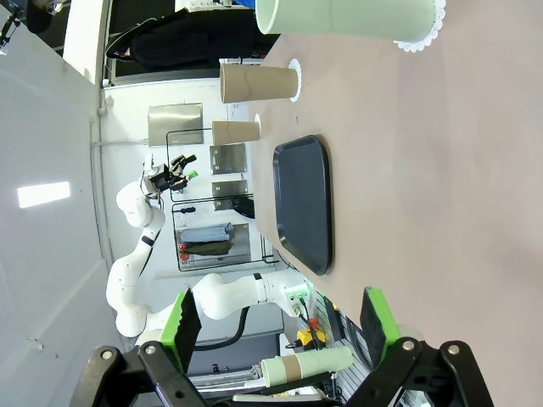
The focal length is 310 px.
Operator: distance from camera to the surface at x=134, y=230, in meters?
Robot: 4.151 m
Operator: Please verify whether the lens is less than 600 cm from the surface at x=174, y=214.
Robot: yes
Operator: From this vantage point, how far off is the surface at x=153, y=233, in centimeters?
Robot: 103.8 cm
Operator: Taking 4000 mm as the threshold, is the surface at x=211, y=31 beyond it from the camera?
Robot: no
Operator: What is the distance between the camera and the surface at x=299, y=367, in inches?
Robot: 30.0 in
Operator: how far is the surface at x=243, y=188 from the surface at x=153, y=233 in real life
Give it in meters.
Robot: 3.465 m
